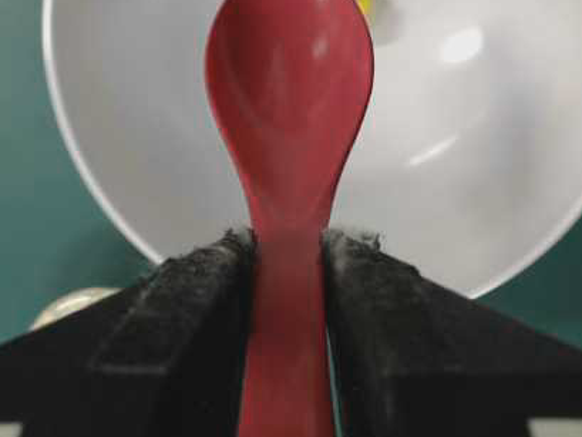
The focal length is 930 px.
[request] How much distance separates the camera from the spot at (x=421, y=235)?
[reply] 24.7 centimetres
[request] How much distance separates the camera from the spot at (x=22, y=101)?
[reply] 32.2 centimetres
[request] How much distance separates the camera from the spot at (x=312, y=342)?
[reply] 15.3 centimetres
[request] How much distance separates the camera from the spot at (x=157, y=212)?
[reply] 24.1 centimetres
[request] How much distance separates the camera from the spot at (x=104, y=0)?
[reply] 25.1 centimetres
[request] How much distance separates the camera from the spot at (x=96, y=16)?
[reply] 24.9 centimetres
